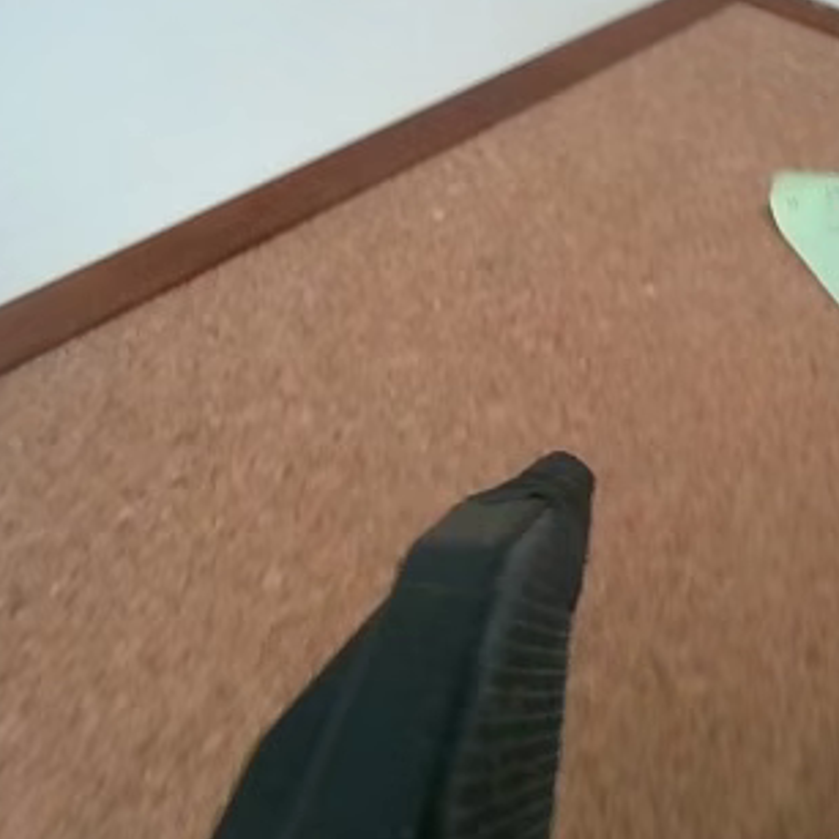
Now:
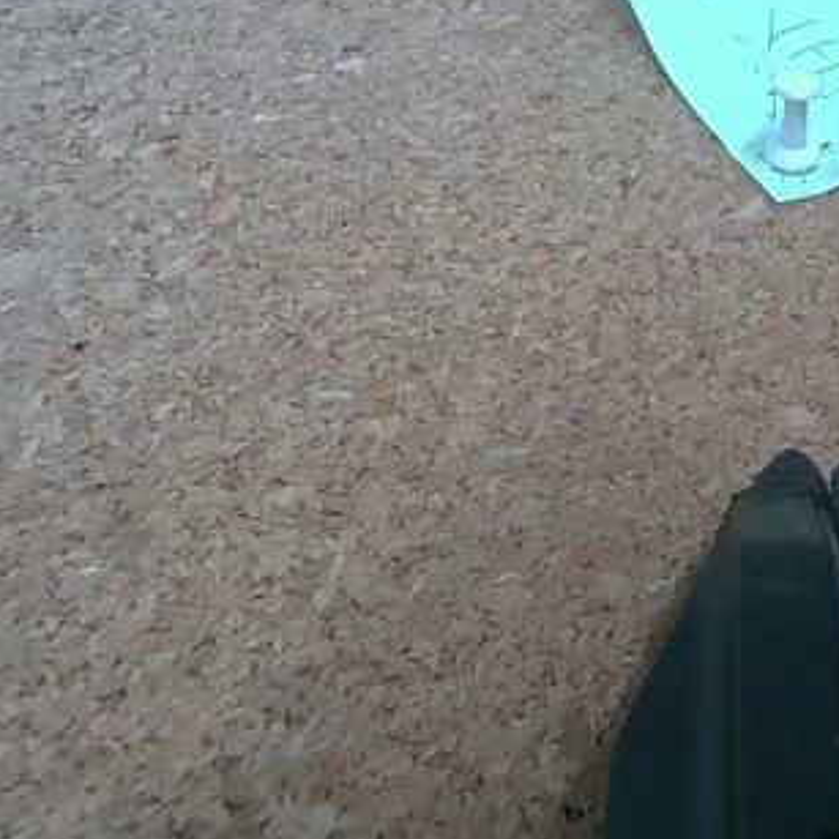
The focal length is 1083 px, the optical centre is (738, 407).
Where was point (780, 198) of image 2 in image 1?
out of view
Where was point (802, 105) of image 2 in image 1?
out of view
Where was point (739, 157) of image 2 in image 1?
out of view
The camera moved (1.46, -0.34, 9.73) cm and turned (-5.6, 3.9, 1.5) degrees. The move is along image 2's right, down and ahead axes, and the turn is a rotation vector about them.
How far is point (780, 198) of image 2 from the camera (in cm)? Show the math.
Same point in image 1: out of view, so can't triangulate
Depth ≈ 14.2 cm
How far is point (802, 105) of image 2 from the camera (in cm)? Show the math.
Same point in image 1: out of view, so can't triangulate
Depth ≈ 14.3 cm
